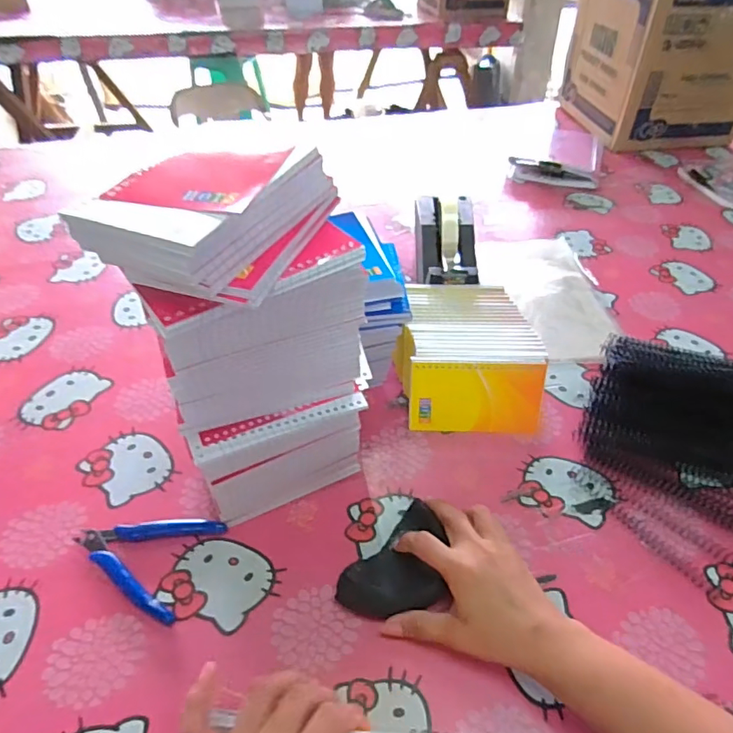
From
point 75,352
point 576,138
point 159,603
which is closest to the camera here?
point 159,603

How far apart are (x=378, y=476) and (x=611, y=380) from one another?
26.7 cm

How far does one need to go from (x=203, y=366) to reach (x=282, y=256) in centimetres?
9.1

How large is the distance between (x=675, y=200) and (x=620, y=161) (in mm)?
177

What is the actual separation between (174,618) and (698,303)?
715 mm

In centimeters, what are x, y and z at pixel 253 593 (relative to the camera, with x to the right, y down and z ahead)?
(-9.0, 18.5, 40.8)

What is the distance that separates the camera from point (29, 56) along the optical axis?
1799mm

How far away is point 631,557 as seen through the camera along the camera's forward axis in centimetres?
40.8

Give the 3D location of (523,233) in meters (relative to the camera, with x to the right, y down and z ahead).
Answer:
(0.255, -0.212, 0.800)

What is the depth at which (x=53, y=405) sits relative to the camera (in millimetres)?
564

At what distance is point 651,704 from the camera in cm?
28.8

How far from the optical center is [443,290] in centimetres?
56.3

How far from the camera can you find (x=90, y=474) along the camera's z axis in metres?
0.498

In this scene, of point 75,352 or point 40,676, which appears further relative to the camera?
point 75,352

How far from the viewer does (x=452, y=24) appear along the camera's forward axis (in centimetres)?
182.1

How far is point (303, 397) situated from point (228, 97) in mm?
2512

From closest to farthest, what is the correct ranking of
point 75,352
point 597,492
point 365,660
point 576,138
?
point 365,660
point 597,492
point 75,352
point 576,138

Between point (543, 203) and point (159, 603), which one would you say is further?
point (543, 203)

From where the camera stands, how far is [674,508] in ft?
1.422

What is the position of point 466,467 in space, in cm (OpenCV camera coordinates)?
(9.9, 10.0, 48.2)

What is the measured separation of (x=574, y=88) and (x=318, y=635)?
1224mm

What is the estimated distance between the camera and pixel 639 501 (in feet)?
1.446
